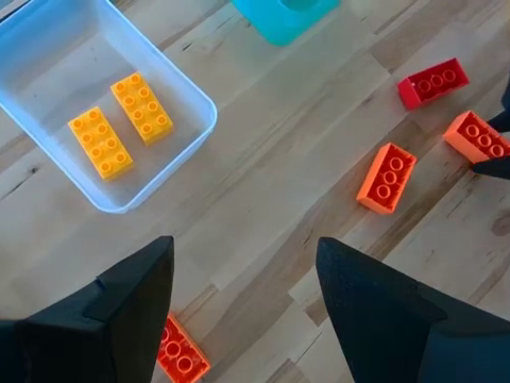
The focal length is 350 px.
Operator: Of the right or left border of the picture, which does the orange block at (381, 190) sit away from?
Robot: left
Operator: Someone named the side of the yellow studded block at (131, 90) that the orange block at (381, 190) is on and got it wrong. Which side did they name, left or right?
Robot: left
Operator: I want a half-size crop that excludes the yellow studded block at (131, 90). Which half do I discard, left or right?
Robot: left
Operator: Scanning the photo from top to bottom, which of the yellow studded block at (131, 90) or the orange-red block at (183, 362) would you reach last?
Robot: the orange-red block
